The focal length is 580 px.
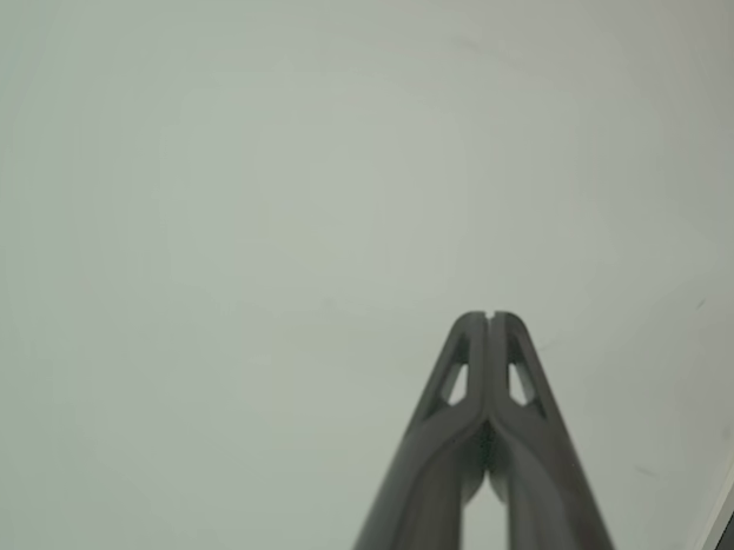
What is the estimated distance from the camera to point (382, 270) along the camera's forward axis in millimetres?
614

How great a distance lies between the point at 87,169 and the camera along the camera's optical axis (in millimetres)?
607

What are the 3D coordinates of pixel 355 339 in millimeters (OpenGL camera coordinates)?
(-12, -73, -661)

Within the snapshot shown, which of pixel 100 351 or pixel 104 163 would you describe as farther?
pixel 100 351

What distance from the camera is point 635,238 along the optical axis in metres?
0.552

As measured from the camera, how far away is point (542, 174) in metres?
0.538

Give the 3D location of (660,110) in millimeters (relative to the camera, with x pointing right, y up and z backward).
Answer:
(266, 154, -490)

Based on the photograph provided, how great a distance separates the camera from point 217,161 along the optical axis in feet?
1.919

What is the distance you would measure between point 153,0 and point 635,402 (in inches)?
25.10

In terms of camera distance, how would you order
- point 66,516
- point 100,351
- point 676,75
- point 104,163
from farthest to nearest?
point 66,516
point 100,351
point 104,163
point 676,75

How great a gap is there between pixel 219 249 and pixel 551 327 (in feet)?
1.178

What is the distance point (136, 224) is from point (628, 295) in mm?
510

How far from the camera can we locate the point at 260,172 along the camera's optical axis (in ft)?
1.912

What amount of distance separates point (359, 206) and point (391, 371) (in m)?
0.204

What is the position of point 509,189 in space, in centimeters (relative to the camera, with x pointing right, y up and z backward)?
(13.7, 8.5, -54.9)

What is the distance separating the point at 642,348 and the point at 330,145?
1.324 feet

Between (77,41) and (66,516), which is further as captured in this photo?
(66,516)

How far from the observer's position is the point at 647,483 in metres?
0.708

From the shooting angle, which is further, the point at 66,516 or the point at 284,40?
the point at 66,516

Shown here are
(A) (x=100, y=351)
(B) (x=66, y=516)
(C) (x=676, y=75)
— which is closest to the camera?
(C) (x=676, y=75)

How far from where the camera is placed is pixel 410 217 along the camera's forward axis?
0.581 m

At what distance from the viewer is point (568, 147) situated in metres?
0.520

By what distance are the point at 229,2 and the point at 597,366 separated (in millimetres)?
516
